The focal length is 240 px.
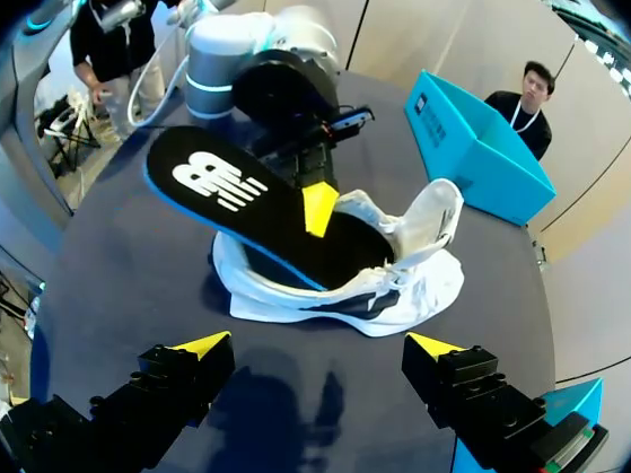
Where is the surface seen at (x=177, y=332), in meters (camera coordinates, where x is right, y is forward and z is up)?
(-0.152, 0.214, -0.103)

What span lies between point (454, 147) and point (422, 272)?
27.2 centimetres

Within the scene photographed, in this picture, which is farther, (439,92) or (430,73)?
(430,73)

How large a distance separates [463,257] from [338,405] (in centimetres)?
29.8

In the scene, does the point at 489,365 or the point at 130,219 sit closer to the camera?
the point at 489,365

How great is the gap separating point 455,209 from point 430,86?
1.559ft

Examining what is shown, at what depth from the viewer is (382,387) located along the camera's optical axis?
22.0cm

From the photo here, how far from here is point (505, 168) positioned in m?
0.315

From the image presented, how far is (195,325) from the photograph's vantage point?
22.3cm

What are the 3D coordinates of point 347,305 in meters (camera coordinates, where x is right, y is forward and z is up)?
(0.027, 0.197, -0.059)

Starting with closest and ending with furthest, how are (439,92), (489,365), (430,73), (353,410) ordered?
(489,365) < (353,410) < (439,92) < (430,73)

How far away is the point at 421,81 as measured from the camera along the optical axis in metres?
0.485

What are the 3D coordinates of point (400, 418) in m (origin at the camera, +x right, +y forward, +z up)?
(0.097, 0.201, -0.207)

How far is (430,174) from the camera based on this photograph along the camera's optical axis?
42.6 cm

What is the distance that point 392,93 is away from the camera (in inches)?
26.01

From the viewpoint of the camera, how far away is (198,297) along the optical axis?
0.787 feet

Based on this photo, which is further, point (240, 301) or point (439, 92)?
point (439, 92)

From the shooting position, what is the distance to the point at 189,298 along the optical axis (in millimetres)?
237

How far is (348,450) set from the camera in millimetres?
174

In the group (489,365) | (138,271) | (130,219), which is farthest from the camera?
(130,219)

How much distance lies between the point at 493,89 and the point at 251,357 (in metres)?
2.137

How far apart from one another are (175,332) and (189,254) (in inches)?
3.82

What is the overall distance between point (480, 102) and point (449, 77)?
3.812 ft
